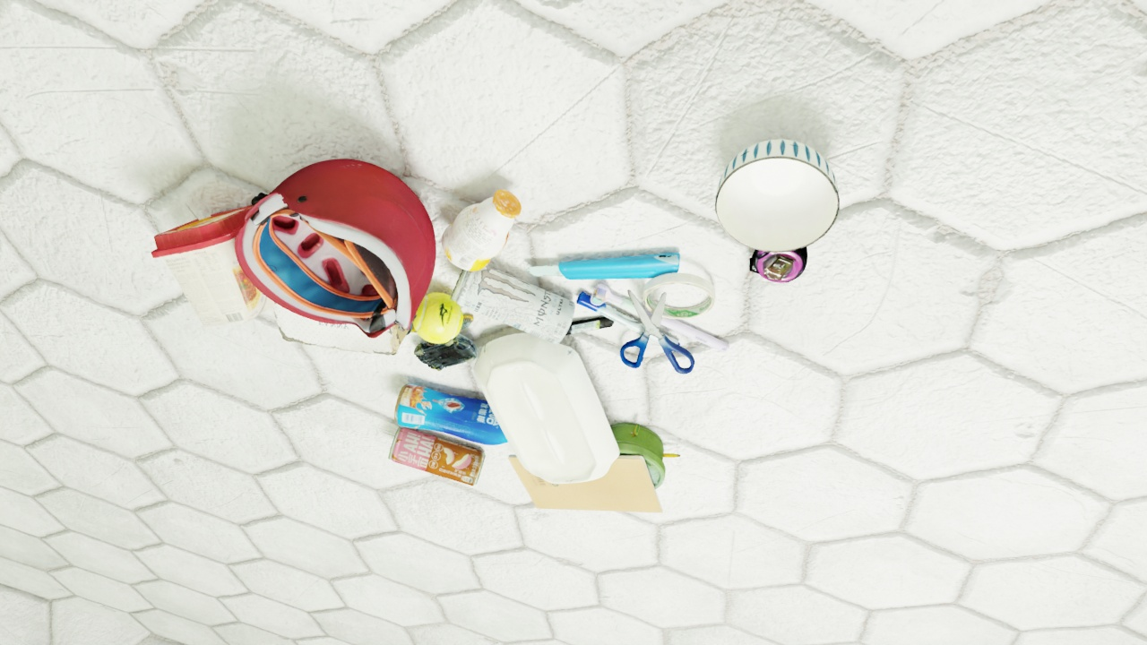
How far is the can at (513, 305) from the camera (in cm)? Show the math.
Endpoints: (455, 284), (572, 321)
Real size ≈ 15.1 cm
Size in the image = √((572 − 455)² + (321 − 284)²) = 123 px
Focal length ≈ 820 px
Distance from the camera = focal length × real size ÷ size in the image = 820 × 15.1 ÷ 123 = 100.7 cm
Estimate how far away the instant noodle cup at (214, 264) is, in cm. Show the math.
Endpoints: (217, 213), (233, 322)
Real size ≈ 13.4 cm
Size in the image = √((233 − 217)² + (322 − 213)²) = 110 px
Distance from the camera = focal length × real size ÷ size in the image = 820 × 13.4 ÷ 110 = 99.9 cm
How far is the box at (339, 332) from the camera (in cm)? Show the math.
Endpoints: (274, 320), (401, 343)
Real size ≈ 16.9 cm
Size in the image = √((401 − 274)² + (343 − 320)²) = 129 px
Distance from the camera = focal length × real size ÷ size in the image = 820 × 16.9 ÷ 129 = 107.4 cm
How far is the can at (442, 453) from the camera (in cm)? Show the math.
Endpoints: (393, 441), (481, 469)
Real size ≈ 14.7 cm
Size in the image = √((481 − 393)² + (469 − 441)²) = 92 px
Distance from the camera = focal length × real size ÷ size in the image = 820 × 14.7 ÷ 92 = 131.0 cm
